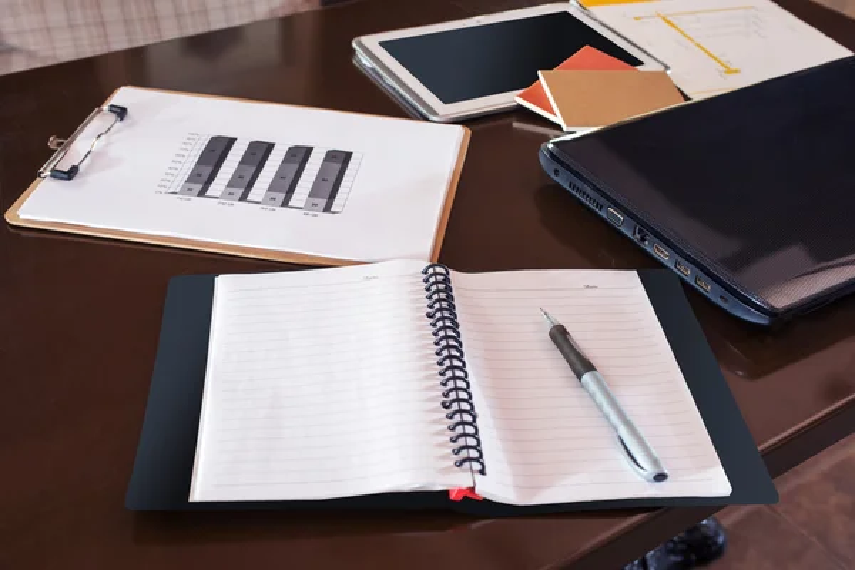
In this image, the depth of the open spiral notebook located at 436,389 is roughly 703 mm.
The actual length of the black notebook cover located at 188,384 is close to 345 mm.
The estimate for the length of the open spiral notebook located at 436,389 is 340 mm.
The width of the pen located at 607,405 is 11 mm.
The real width of the spiral binding wire located at 452,368 is roughly 15 mm.
